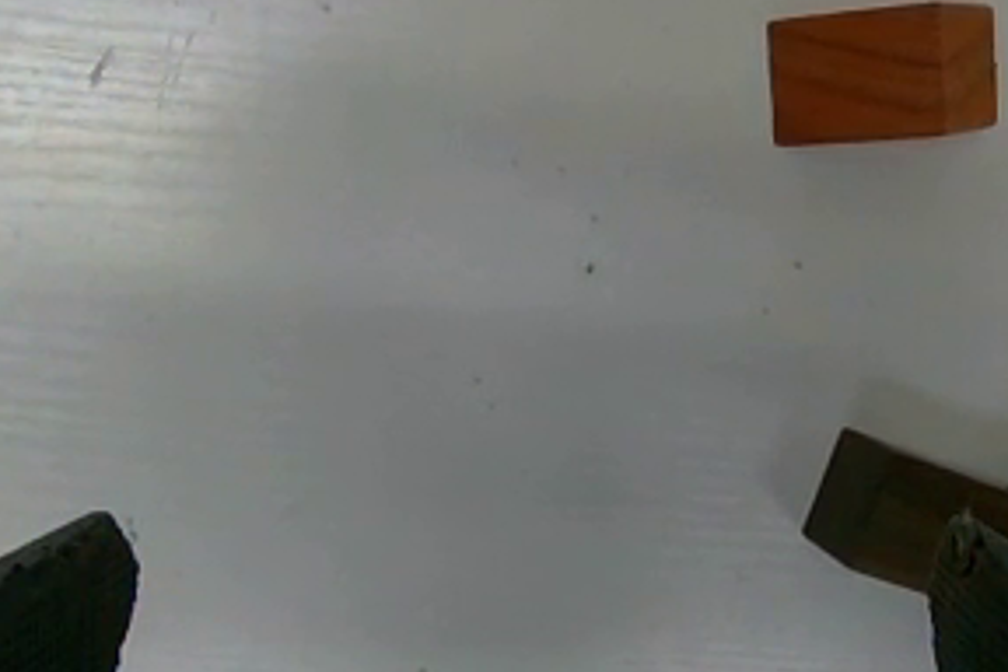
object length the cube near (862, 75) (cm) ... 5.5
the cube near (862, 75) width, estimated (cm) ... 2.8
